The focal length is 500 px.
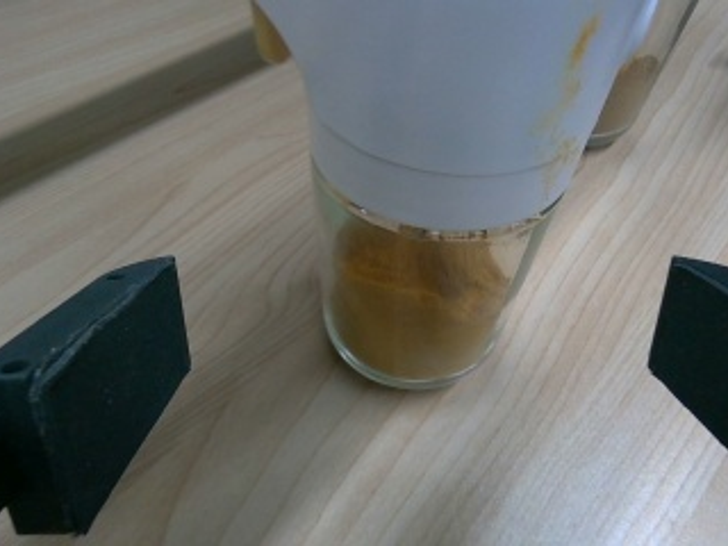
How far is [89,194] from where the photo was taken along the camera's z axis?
272mm

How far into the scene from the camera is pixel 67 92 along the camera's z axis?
1.081ft

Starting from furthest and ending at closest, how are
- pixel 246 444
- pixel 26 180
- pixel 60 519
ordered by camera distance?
1. pixel 26 180
2. pixel 246 444
3. pixel 60 519

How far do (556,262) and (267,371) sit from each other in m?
0.156

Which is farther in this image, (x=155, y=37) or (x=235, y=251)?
(x=155, y=37)

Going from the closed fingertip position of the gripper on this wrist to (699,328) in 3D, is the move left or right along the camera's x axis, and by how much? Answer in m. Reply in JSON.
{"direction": "right", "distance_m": 0.046}

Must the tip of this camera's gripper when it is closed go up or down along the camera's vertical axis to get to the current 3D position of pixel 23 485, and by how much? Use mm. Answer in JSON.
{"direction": "down", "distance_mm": 26}

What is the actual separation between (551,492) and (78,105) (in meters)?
0.346

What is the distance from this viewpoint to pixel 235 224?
0.865 ft

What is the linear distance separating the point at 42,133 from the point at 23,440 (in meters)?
0.303

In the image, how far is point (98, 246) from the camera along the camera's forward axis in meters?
0.250

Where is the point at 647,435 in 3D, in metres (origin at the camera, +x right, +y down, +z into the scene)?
(0.117, 0.067, 0.200)

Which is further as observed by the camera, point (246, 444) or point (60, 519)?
point (246, 444)

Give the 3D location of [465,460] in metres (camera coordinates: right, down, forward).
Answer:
(0.040, 0.074, 0.193)

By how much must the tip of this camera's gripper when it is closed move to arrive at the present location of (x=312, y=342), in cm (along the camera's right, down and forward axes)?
(-3.6, 2.9, 11.0)

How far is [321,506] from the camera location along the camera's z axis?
0.181m

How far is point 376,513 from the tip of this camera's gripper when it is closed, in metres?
0.111

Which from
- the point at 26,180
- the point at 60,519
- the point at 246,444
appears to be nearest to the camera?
the point at 60,519

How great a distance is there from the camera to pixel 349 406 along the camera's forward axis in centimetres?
20.4

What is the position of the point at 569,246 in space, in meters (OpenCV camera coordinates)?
(0.111, -0.014, 0.263)

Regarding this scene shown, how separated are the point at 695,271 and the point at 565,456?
134mm

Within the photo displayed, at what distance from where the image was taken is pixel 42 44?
36.5 centimetres

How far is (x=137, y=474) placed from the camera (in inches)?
7.26

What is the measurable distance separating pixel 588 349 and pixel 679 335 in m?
0.144

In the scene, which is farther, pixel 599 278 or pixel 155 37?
pixel 155 37

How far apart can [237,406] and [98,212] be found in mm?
139

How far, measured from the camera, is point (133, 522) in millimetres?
175
